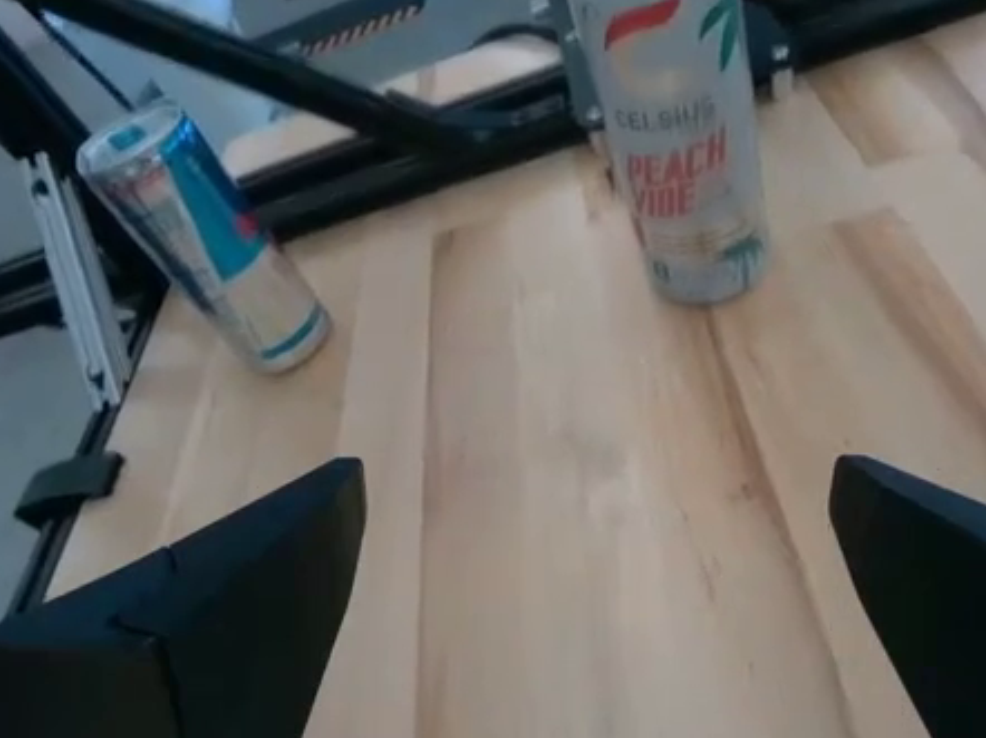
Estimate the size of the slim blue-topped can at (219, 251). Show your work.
Physical span: about 13.8 cm
Endpoints: (116, 123), (304, 358)
Span in pixels = sqrt((304 - 116)^2 + (358 - 123)^2) = 301 px
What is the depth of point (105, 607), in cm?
6.2
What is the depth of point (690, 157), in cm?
26.6
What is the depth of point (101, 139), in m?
0.32
